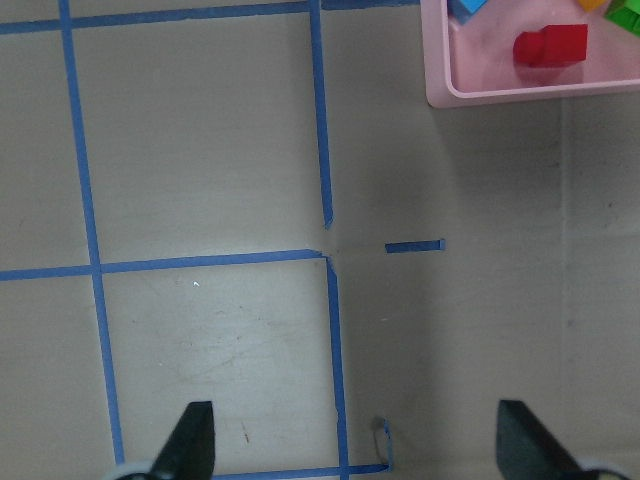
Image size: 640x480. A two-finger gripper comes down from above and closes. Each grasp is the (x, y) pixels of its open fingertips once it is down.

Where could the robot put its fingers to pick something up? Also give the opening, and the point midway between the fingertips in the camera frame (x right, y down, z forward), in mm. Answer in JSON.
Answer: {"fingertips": [[522, 17], [575, 78]], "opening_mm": 78, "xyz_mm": [213, -184, 450]}

